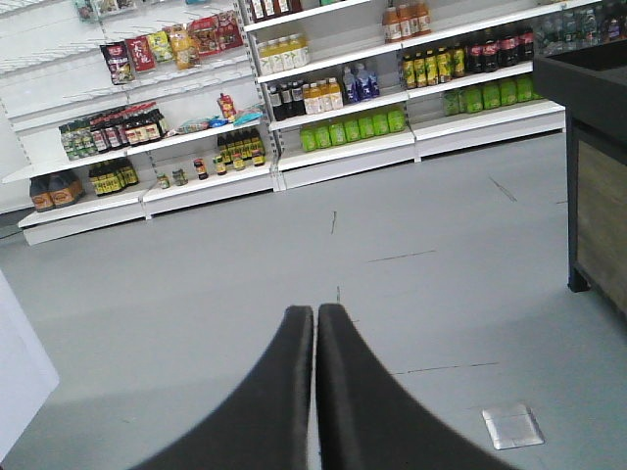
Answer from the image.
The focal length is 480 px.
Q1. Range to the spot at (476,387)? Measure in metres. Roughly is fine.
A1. Roughly 1.32 metres.

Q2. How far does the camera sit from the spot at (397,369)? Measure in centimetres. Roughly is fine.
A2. Roughly 145 centimetres.

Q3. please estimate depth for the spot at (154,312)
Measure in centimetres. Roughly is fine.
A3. Roughly 210 centimetres.

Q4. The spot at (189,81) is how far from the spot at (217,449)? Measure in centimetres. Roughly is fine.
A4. Roughly 351 centimetres.

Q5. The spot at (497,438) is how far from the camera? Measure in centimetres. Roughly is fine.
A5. Roughly 116 centimetres.

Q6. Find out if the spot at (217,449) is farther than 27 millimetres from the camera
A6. Yes.

